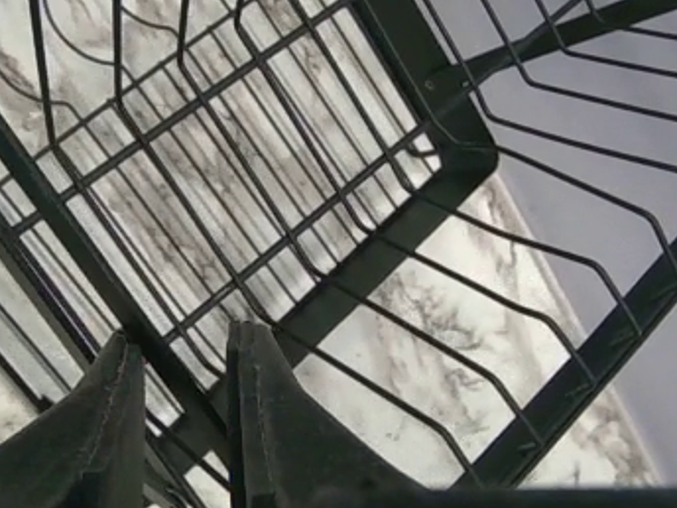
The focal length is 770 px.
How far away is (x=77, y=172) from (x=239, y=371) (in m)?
0.297

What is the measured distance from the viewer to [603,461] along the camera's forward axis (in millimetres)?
595

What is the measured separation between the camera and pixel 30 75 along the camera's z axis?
1.243ft

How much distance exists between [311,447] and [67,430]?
0.096ft

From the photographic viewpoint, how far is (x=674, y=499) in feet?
0.117

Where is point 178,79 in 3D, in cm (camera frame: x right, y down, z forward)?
(-9.0, -9.8, 42.5)

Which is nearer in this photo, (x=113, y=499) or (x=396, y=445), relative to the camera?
(x=113, y=499)

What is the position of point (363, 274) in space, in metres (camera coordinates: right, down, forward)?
(0.012, 0.011, 0.420)

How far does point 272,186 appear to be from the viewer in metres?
0.453

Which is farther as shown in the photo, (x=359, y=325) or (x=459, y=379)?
(x=459, y=379)

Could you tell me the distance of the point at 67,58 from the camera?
0.390 meters

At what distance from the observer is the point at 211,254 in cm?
43.1

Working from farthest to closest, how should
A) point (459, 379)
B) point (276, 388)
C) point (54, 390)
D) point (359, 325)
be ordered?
point (459, 379)
point (359, 325)
point (54, 390)
point (276, 388)

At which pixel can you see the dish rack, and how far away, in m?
(189, 60), 0.427 m

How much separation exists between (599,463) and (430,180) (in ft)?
0.932

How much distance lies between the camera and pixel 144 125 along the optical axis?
1.349ft

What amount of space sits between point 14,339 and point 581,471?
0.411 metres

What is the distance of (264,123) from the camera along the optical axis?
1.478ft
